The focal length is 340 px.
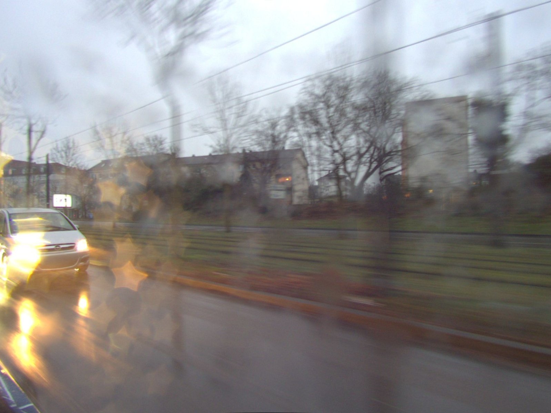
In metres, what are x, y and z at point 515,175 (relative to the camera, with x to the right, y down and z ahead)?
(17.13, -2.18, 24.83)

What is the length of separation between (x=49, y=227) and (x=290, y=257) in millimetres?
6253

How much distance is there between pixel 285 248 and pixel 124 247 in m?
6.37

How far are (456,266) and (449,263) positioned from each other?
252 millimetres

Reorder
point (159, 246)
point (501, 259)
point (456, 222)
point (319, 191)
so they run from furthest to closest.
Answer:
point (319, 191)
point (456, 222)
point (159, 246)
point (501, 259)

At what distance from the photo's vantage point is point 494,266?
8.01 meters

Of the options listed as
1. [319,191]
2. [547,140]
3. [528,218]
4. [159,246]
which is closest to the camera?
[159,246]

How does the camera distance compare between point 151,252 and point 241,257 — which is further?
point 151,252

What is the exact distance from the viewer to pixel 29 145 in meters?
16.9

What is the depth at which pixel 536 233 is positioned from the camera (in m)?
18.3

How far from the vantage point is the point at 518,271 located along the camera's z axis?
7347 mm

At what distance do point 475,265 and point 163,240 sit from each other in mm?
13457

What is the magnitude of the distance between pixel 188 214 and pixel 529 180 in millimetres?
34278

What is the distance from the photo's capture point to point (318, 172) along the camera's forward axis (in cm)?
3337

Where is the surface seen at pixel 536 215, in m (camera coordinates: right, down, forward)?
(15.39, 0.53, 20.48)

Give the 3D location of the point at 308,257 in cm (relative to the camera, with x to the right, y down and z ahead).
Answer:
(93, 143, 982)

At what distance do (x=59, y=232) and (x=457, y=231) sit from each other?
20.2 metres

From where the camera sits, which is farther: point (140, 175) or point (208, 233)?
point (140, 175)

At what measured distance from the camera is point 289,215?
106 feet

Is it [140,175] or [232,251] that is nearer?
[232,251]

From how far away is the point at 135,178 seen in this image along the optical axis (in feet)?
174

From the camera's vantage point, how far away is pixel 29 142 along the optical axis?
1691cm

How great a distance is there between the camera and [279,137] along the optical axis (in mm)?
31449
